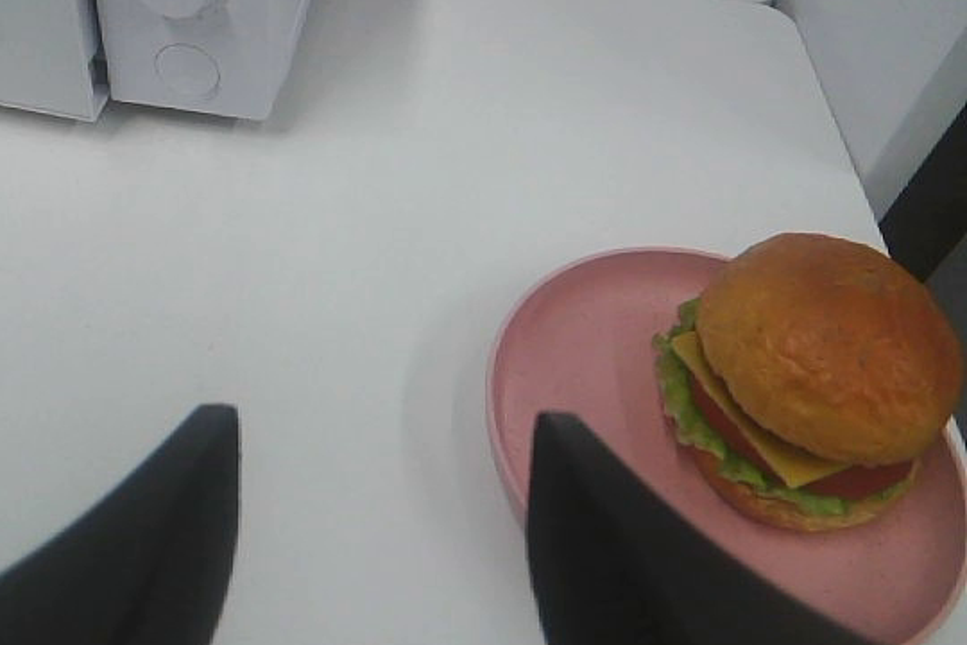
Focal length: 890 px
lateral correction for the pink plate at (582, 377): right
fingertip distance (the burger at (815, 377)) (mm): 265
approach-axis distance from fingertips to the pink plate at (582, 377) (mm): 260
